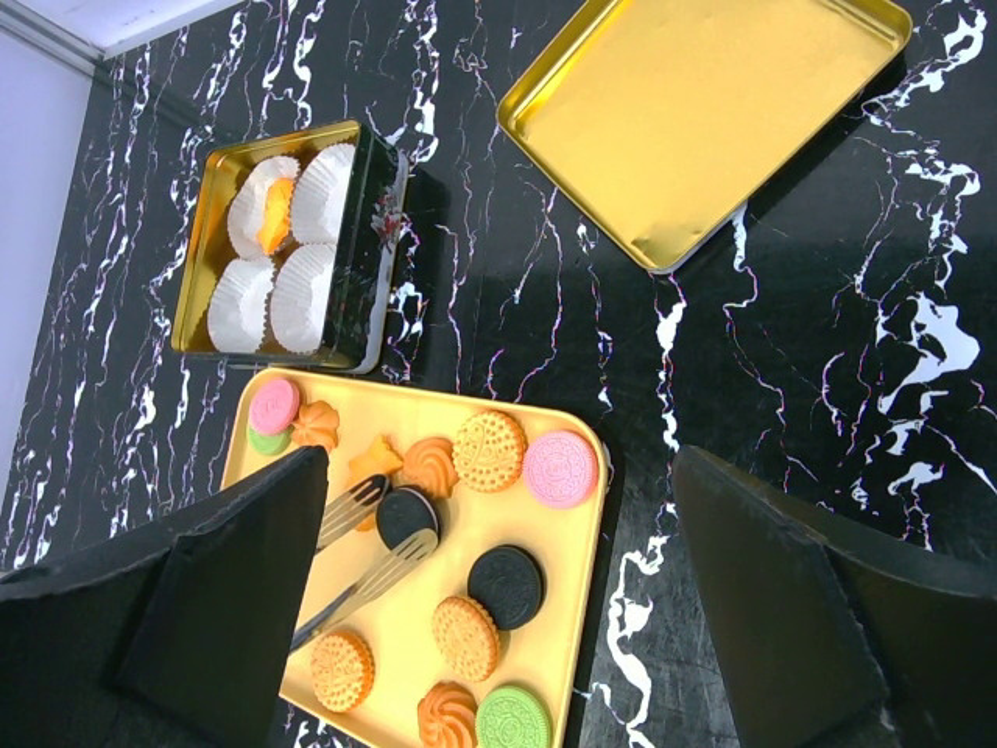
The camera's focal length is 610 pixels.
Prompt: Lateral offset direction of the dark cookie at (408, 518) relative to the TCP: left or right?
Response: left

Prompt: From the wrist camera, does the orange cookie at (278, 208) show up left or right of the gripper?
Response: left

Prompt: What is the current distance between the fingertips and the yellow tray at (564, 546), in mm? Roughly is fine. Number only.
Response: 210

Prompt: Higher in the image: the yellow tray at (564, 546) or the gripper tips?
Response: the gripper tips

